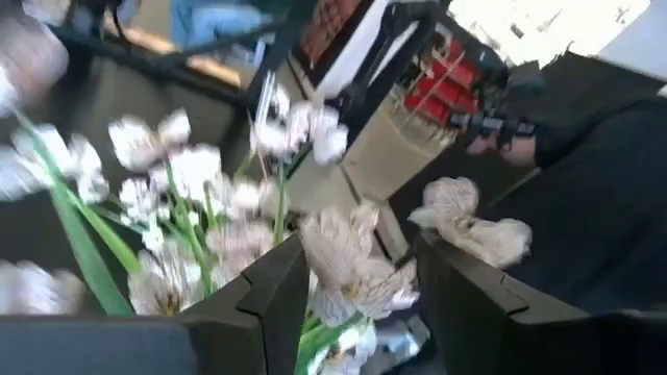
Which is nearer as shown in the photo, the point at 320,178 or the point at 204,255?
the point at 204,255

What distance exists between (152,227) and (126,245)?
0.041m

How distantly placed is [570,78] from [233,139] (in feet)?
7.106

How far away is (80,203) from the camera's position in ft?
1.358

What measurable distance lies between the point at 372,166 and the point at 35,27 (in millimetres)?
2904

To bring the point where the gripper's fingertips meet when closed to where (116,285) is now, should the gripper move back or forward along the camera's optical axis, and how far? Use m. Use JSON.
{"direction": "forward", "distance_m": 0.261}

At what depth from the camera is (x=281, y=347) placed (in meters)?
0.071

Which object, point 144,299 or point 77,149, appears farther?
point 77,149

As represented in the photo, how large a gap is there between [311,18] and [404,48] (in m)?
1.958

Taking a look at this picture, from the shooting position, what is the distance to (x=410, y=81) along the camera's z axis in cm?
507.3

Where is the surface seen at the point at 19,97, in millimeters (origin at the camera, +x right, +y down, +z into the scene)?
(-449, -132, 475)

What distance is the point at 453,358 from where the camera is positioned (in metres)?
0.079

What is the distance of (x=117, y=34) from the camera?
703mm

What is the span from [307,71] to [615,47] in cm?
269.3

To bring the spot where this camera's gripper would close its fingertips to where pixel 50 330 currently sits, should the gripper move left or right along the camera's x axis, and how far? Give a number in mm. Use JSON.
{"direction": "left", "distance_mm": 40}

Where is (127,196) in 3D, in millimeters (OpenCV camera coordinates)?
(-283, 8, 457)

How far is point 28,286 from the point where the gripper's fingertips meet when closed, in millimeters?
381

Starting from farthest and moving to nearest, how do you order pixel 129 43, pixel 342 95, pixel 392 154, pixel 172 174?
pixel 392 154 > pixel 342 95 > pixel 129 43 > pixel 172 174

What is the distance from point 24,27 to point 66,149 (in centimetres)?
31.3

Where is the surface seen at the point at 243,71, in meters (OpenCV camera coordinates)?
(-0.253, -0.327, 0.924)

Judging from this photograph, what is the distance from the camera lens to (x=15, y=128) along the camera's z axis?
0.437 meters

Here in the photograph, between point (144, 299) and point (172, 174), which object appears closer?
point (144, 299)

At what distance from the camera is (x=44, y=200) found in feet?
1.282

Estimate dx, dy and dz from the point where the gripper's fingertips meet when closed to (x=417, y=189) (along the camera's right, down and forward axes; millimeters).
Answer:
(614, -30, 2476)

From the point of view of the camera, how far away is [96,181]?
1.468 feet

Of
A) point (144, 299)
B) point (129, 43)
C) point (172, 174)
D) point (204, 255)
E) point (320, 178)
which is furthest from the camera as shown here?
point (320, 178)

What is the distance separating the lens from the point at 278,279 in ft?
0.234
